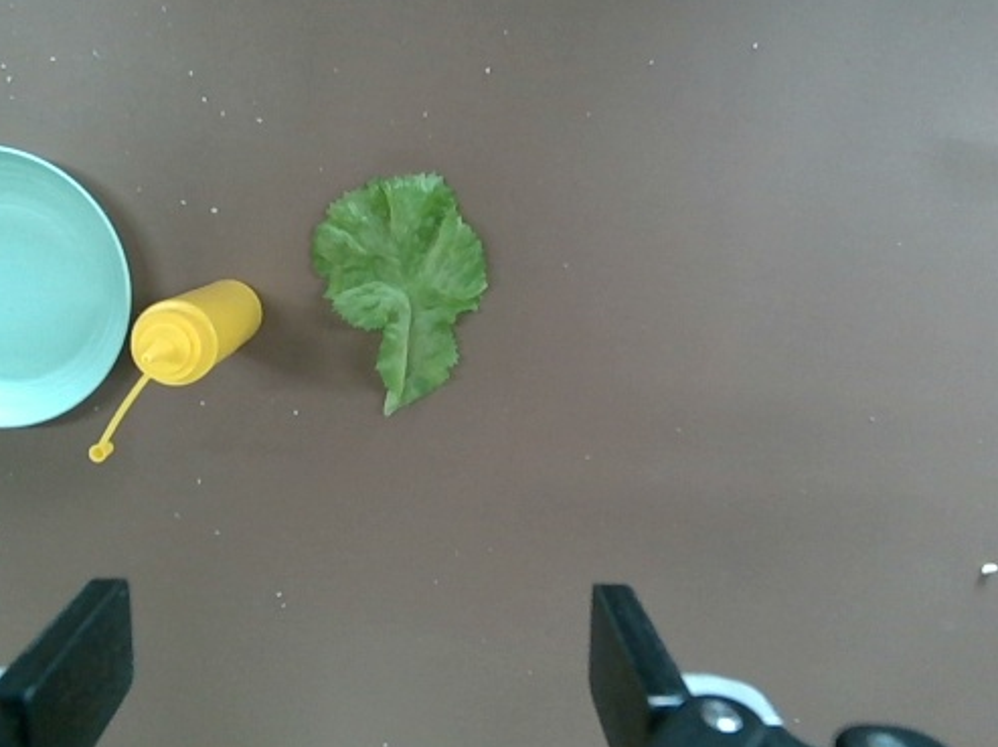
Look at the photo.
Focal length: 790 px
[request] In a mirror-image copy of this picture, where would the lettuce leaf at pixel column 399, row 258 be relative to the yellow squeeze bottle at pixel column 187, row 333: left or right?
a) right
b) left
[reply] b) left
[request] Of the lettuce leaf at pixel column 399, row 258 or the yellow squeeze bottle at pixel column 187, row 333, which would a right-moving sweep hit last?
a) the lettuce leaf
b) the yellow squeeze bottle
[reply] a) the lettuce leaf
